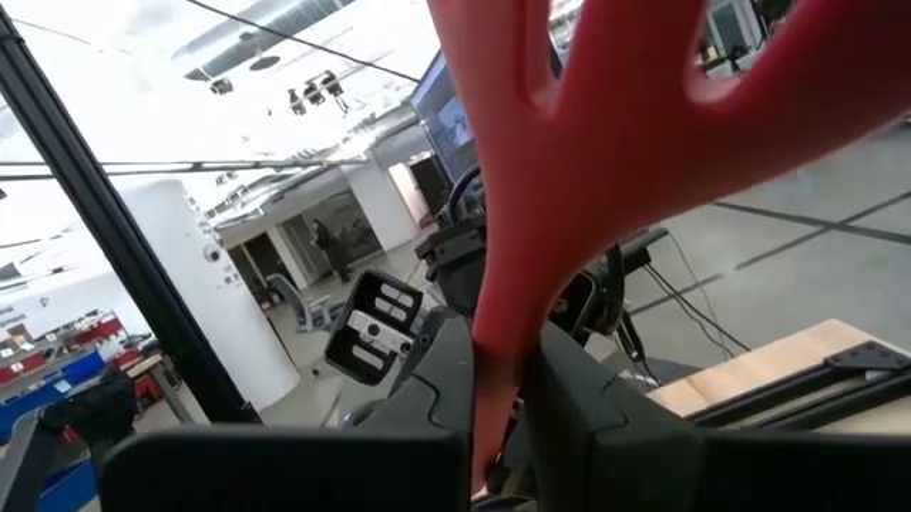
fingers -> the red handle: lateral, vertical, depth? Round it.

Approximately 0.01 meters right, 0.05 meters up and 0.03 meters back.

